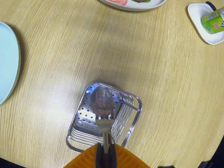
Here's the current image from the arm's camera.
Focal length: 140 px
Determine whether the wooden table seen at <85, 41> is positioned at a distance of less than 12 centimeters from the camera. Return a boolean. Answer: False
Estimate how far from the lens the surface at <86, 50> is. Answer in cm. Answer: Maybe 26.4 centimeters.
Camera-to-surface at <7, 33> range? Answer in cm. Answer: Close to 21.4 centimeters.
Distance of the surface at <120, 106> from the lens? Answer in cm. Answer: Looks like 26.8 centimeters.
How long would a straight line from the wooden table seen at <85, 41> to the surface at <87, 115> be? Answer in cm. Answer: I'd say 16.0 centimeters.
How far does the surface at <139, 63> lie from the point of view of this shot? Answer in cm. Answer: 28.2 centimeters, roughly.
